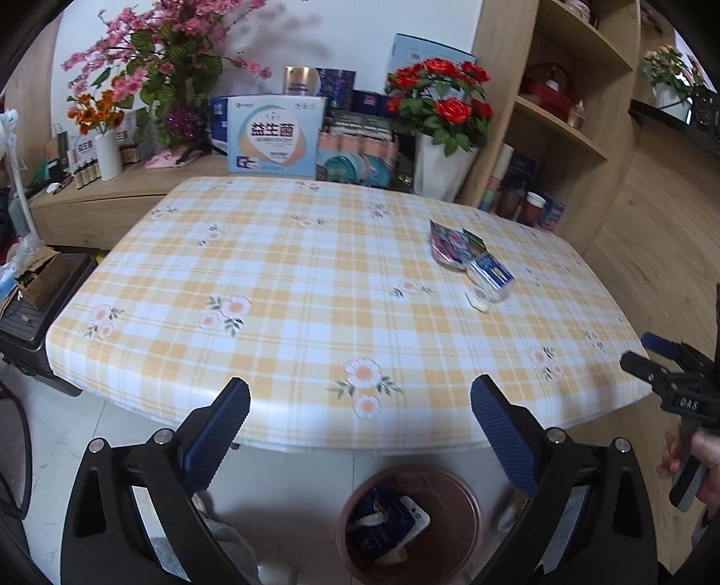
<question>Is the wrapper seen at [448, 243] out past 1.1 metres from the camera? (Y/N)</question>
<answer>N</answer>
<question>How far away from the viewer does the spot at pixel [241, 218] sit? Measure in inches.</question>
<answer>That's 18.3 inches.</answer>
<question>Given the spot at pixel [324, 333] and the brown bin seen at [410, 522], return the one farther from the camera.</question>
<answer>The brown bin seen at [410, 522] is further away.</answer>
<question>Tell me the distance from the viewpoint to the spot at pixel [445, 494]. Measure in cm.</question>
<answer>I'd say 44.5 centimetres.</answer>
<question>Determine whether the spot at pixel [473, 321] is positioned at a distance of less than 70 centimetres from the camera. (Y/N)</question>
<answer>Y</answer>
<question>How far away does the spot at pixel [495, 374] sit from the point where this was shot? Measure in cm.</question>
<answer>About 31.0 centimetres from the camera.</answer>
